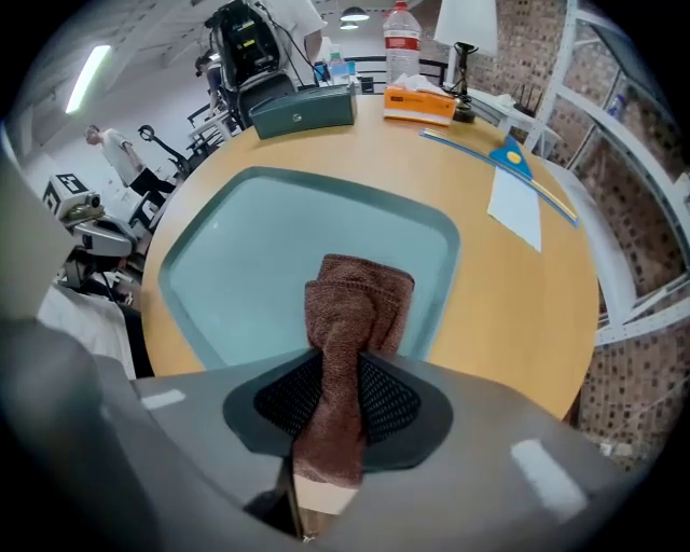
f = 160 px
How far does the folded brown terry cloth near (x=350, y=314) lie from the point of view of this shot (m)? Around 0.111 meters.
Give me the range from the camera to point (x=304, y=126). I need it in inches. Around 11.4 inches.
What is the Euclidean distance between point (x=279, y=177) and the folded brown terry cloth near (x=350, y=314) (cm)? Around 23.1 centimeters.
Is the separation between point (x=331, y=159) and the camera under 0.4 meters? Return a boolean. True
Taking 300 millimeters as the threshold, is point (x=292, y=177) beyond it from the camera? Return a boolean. False
